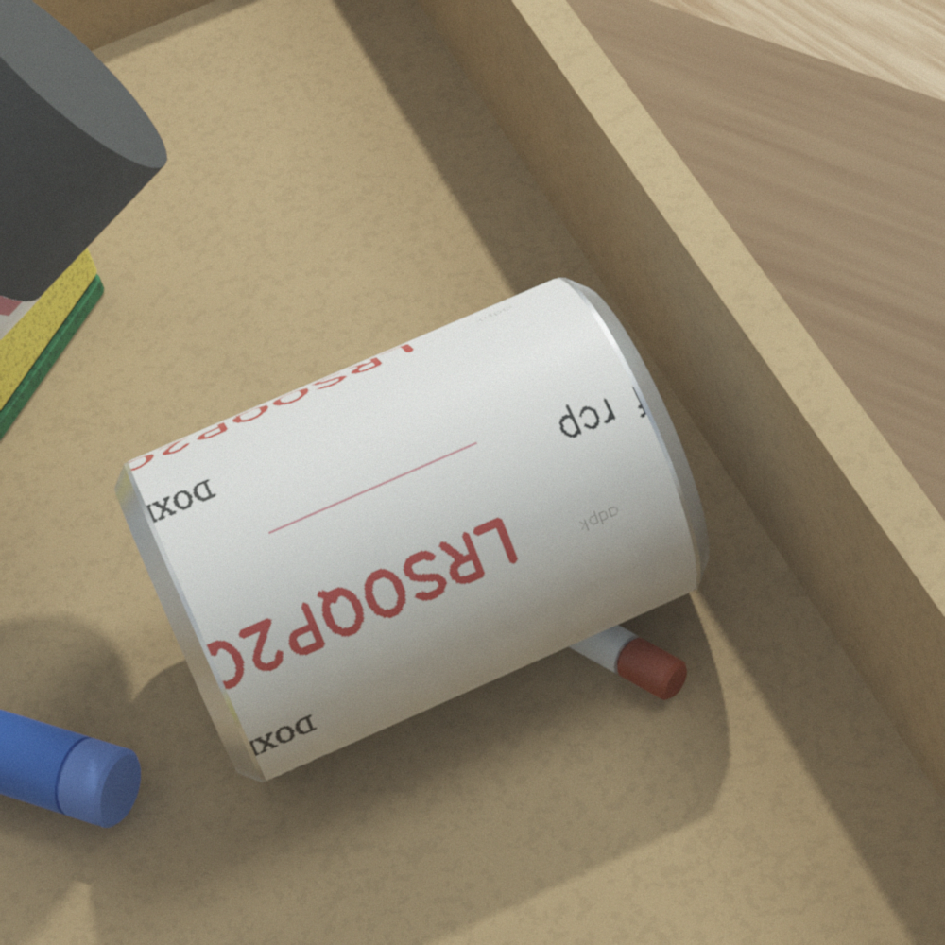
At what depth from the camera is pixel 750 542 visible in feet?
1.865

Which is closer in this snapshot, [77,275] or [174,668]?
[174,668]

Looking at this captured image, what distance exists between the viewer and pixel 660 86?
0.675 metres

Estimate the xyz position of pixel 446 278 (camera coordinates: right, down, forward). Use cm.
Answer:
(-0.7, -5.0, 64.0)

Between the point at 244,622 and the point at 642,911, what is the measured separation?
0.332 ft

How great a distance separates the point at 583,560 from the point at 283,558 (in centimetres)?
6.2

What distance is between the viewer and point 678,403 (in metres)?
0.599

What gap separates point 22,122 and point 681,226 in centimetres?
14.0

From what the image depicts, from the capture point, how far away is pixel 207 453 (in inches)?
20.34

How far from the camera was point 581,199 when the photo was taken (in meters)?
0.611

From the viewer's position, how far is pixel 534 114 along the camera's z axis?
0.623 m

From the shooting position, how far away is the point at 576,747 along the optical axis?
1.777 feet

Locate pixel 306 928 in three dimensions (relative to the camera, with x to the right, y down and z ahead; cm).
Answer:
(-3.5, 9.5, 52.5)

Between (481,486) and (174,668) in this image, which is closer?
(481,486)

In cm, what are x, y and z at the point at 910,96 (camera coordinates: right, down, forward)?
(11.4, -9.8, 65.5)

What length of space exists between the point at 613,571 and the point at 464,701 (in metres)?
0.057

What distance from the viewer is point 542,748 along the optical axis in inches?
21.37

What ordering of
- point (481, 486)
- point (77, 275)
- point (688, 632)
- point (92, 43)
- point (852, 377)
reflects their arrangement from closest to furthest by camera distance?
point (481, 486), point (688, 632), point (852, 377), point (77, 275), point (92, 43)

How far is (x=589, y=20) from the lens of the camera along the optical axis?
27.47 inches

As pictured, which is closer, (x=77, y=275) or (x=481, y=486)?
(x=481, y=486)

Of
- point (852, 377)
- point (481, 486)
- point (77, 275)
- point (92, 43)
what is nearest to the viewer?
point (481, 486)

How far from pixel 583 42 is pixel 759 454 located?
4.24 inches
